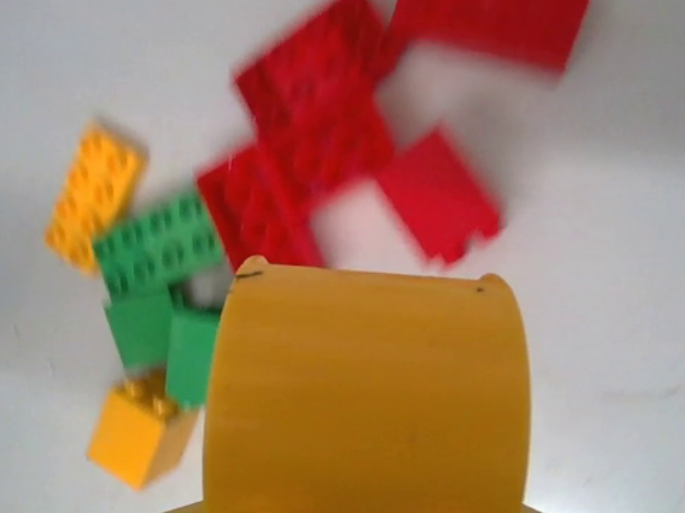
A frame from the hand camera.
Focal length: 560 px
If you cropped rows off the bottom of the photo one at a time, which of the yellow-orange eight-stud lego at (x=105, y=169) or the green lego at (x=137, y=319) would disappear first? the green lego
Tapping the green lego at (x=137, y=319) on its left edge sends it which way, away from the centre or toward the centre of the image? toward the centre
